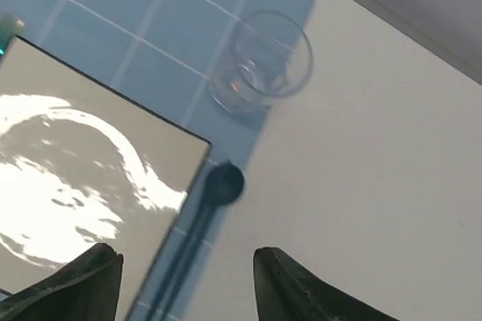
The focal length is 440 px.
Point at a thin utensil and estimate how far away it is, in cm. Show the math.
Position in the image: (224, 182)
Opposite edges: (166, 318), (232, 164)
Size in pixels = √((232 − 166)² + (318 − 164)²) = 168 px
Physical size ≈ 17.0 cm
Distance = focal length × physical size ÷ size in pixels = 440 × 17.0 ÷ 168 = 44.5 cm
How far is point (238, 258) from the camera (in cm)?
46.8
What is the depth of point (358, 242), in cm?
51.4
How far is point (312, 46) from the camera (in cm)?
52.1
